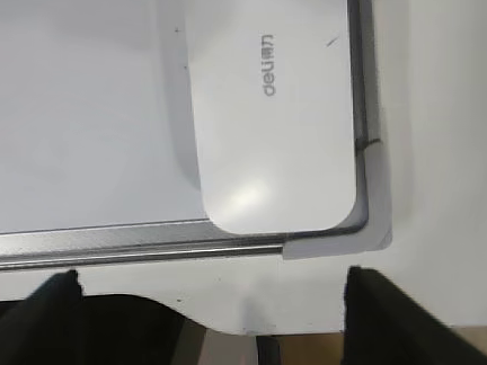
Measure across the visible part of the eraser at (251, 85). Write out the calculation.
True size ~ 6.1 cm
Endpoints: (191, 88), (350, 81)
Apparent size = sqrt((350 - 191)**2 + (88 - 81)**2) = 159 px
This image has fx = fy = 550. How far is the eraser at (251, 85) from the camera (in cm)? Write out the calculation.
Distance = focal length * true size / apparent size = 550 * 6.1 / 159 = 21.1 cm
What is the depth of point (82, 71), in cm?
25.3
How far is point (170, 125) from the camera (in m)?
0.253
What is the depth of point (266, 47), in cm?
20.8
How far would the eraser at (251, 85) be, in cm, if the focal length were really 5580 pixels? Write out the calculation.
Distance = focal length * true size / apparent size = 5580 * 6.1 / 159 = 214.1 cm
